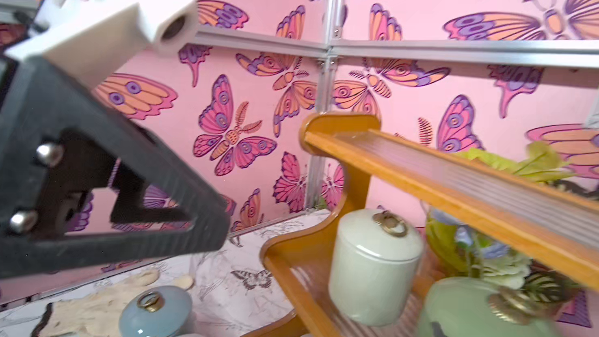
What's the actual width across the cream canister at (379,245)? Use a full sentence. Answer: The width across the cream canister at (379,245) works out to 2.7 in.
How far from the camera would you say the cream canister at (379,245) is? Use a full sentence. Answer: The camera is separated from the cream canister at (379,245) by 8.7 in.
So how far away from us is the sage green tea canister at (490,318) in this picture? Use a full sentence. Answer: From where the picture was taken, the sage green tea canister at (490,318) is about 6.3 in away.
Not the pixel distance, the real one: how far is the sage green tea canister at (490,318) from the cream canister at (379,245)? Use a full sentence. Answer: A string stretched from the sage green tea canister at (490,318) to the cream canister at (379,245) would measure 3.2 in.
